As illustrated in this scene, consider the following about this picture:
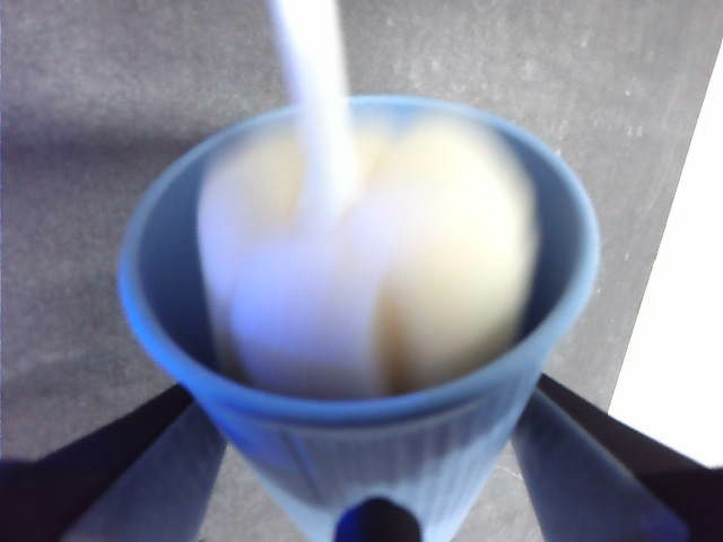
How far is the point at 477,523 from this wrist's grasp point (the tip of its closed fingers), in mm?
430

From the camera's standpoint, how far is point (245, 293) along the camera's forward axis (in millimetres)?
105

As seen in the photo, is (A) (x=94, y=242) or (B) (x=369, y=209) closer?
(B) (x=369, y=209)

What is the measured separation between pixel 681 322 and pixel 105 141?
2.318 ft

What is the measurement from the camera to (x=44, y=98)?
0.132 meters

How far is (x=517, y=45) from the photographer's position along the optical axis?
28.6cm

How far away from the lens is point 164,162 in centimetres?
16.1

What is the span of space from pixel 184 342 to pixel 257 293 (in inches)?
0.74

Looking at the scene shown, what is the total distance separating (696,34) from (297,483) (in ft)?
2.010

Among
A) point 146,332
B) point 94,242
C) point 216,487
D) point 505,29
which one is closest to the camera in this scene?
point 146,332

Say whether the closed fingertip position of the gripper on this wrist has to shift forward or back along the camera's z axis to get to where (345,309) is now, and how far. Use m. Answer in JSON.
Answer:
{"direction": "back", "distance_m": 0.031}

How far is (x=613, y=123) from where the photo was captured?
42.5 centimetres

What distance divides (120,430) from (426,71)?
20.3 centimetres

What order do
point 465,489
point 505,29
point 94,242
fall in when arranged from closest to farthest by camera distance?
point 465,489
point 94,242
point 505,29

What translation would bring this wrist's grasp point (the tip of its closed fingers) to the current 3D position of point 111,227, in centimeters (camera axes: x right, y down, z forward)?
(-7.8, -3.9, 2.1)

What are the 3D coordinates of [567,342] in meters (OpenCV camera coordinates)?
(0.202, 0.075, 0.523)

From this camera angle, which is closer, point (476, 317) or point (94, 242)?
point (476, 317)

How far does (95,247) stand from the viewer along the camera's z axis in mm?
153

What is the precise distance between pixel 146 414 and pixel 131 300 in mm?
35

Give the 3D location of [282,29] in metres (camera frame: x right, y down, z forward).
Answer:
(-0.030, -0.082, 0.176)

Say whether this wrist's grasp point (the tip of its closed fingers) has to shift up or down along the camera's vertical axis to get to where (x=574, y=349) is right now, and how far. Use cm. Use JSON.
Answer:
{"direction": "down", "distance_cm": 6.0}

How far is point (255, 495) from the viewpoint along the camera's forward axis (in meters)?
0.244

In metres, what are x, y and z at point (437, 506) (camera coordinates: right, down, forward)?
(0.012, 0.042, 0.090)

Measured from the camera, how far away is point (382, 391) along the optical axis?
0.095 meters

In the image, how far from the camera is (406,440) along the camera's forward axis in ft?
0.211

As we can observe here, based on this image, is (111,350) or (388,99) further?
(111,350)

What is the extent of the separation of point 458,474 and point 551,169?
0.053 meters
